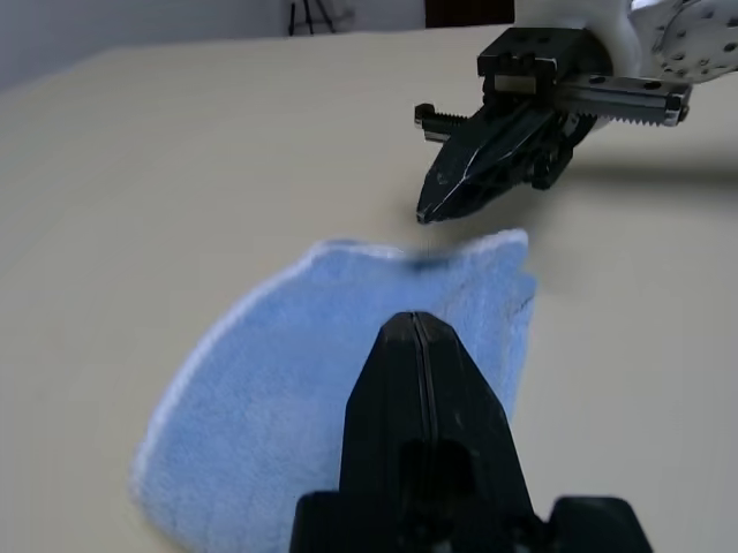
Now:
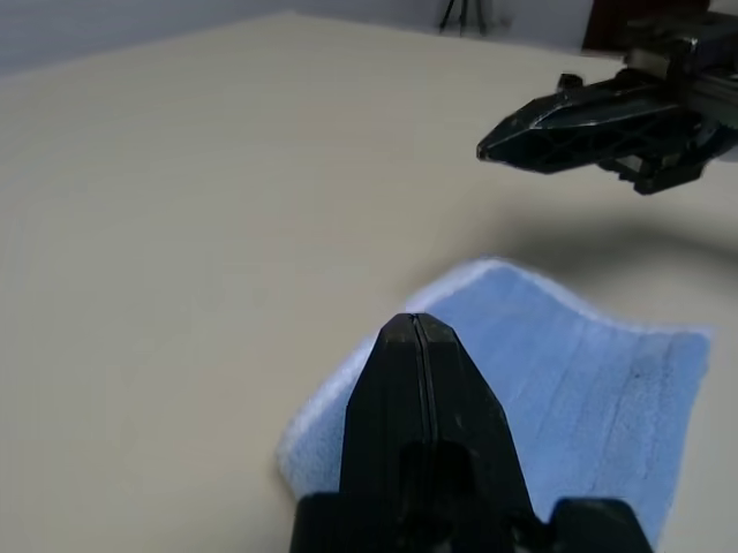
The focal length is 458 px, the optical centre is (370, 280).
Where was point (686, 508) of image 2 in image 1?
[566, 422]
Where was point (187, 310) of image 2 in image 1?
[53, 384]
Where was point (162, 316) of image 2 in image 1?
[24, 398]
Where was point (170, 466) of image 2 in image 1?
out of view
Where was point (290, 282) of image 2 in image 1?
[162, 323]
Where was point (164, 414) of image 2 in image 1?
[41, 504]
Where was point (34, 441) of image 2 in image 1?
out of view
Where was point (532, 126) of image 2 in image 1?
moved
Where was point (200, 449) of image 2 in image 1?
[89, 528]
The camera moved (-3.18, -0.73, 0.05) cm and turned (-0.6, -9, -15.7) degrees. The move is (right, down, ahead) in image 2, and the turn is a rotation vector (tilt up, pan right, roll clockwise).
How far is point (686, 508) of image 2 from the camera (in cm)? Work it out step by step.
Match in image 1: (566, 422)
Lens distortion: small
With the camera's turn undone = (566, 422) rotated by (0.6, 9, 15.7) degrees = (606, 489)
Parallax in x = 606 - 686 = -80 px
Pixels from centre = 606 - 370 = 236 px
Depth = (focal length × move right - pixels from centre × move ahead) / parallax = (458 × (-3.18) - 236 × 0.05) / (-80) = (-1456.44 - 11.8) / (-80) = -1468.24 / (-80) = 18.4 cm
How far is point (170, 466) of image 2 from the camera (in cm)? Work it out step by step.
Match in image 1: out of view, so can't triangulate
Depth ≈ 20.0 cm
